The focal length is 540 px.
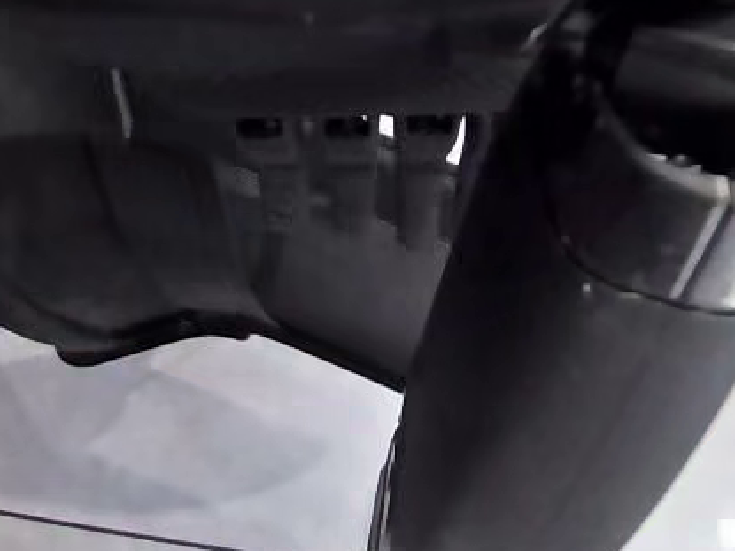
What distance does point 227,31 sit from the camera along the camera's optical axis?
6.4 cm

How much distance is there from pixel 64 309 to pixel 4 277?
62mm

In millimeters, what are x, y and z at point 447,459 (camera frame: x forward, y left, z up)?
(72, -11, -25)

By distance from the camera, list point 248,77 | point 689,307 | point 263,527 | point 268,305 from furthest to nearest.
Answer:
point 263,527, point 268,305, point 248,77, point 689,307

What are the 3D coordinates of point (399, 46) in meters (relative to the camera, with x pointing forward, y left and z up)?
(0.064, -0.004, 0.027)

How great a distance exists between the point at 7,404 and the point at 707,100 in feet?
3.392

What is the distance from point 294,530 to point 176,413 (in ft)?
0.868

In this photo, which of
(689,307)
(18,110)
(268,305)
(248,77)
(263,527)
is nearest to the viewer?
(689,307)

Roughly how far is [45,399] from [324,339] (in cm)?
54.6

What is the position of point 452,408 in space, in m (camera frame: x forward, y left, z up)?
(0.068, -0.011, -0.017)

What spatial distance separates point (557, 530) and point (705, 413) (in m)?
0.025

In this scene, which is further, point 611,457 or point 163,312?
point 163,312

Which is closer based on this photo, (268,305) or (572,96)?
(572,96)

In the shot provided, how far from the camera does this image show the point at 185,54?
0.219 ft

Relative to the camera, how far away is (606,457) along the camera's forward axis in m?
0.061

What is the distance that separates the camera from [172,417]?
2.848 ft

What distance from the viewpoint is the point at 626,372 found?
0.054 m

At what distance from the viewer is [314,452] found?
82.7cm

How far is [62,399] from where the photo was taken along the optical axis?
0.896m

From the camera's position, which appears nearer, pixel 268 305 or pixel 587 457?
pixel 587 457

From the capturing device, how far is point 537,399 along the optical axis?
60 mm

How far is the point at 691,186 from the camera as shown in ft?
0.148
